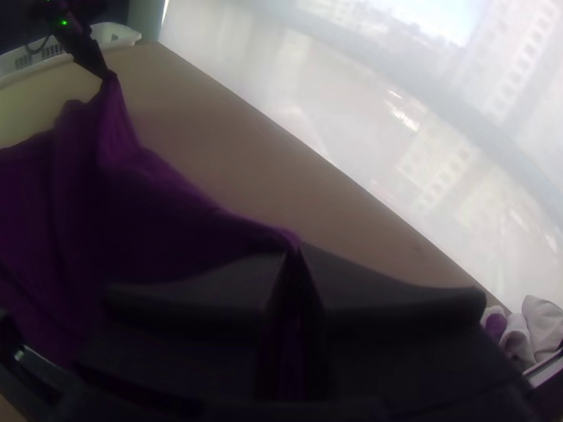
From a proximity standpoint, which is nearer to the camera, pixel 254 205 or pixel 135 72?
pixel 254 205

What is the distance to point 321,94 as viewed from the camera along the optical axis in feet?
2.21

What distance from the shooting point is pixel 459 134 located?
486 millimetres

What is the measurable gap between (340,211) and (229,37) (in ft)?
2.45

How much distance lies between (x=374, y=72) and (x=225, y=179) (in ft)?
1.46

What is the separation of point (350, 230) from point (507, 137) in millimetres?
416

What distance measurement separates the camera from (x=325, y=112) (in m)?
0.69

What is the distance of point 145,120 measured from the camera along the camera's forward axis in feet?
1.36

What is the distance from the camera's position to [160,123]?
0.42 m

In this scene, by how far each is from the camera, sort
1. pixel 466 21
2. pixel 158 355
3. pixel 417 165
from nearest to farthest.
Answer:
pixel 158 355 → pixel 466 21 → pixel 417 165

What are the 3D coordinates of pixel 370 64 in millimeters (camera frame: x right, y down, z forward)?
(211, -347, 548)

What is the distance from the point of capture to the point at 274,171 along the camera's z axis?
1.399 feet

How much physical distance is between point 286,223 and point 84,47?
41.7cm

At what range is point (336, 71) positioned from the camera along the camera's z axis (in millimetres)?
612

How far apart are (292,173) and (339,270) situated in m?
0.38

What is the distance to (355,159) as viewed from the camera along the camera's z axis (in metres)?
0.69

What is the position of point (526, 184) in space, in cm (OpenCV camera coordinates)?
(54.5, -3.8, 41.1)

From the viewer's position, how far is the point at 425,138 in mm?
546

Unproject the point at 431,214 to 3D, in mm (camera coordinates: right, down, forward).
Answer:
(381, 18, 614)

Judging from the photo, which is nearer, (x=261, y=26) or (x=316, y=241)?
(x=316, y=241)

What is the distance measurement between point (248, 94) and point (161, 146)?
54.0cm

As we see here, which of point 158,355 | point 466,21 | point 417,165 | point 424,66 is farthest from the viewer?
point 417,165

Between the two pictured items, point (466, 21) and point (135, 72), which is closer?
point (466, 21)
